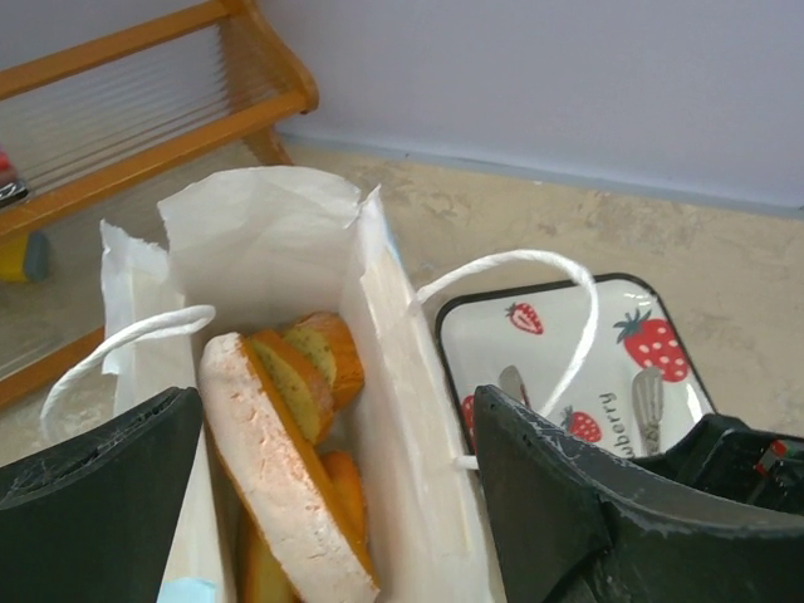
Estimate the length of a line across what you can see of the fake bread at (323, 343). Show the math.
Actual size ≈ 6.9 cm
Edge pixels: (305, 318), (359, 391)
Size in the image = sqrt((359 - 305)^2 + (391 - 318)^2) = 91 px
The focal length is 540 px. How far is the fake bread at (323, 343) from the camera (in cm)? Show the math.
Depth = focal length * actual size / size in the image = 540 * 6.9 / 91 = 40.9 cm
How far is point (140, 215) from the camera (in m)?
0.559
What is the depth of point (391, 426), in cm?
32.2
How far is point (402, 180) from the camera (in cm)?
63.2
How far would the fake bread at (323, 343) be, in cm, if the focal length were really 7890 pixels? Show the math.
Depth = focal length * actual size / size in the image = 7890 * 6.9 / 91 = 598.3 cm
